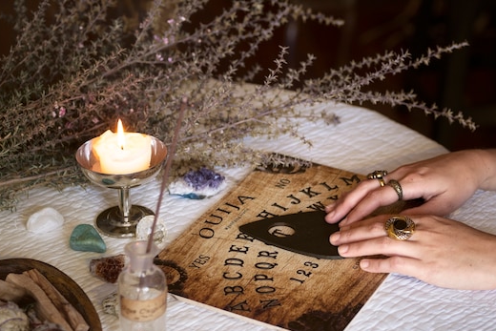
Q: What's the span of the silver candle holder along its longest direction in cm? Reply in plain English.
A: 11.7 cm, roughly.
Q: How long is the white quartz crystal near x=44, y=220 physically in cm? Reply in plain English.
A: around 4.0 cm
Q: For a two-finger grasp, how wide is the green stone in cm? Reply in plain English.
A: Maybe 4.0 cm.
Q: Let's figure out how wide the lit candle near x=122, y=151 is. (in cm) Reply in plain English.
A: Something like 6.1 cm.
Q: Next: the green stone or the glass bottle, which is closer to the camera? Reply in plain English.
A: Going with the glass bottle.
